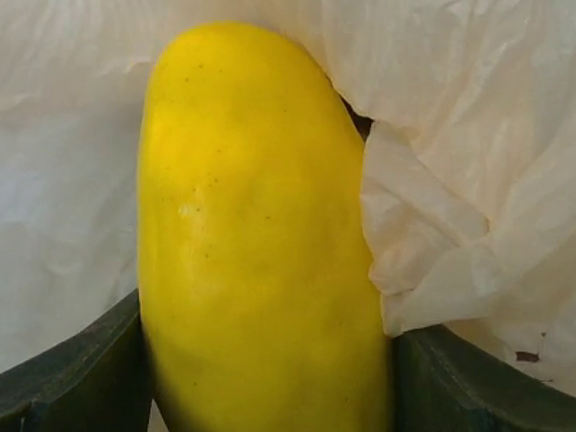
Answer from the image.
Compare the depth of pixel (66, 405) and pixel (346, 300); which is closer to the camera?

pixel (66, 405)

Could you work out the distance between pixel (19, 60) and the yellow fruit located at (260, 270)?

about 88 millimetres

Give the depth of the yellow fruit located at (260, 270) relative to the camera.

about 108 millimetres

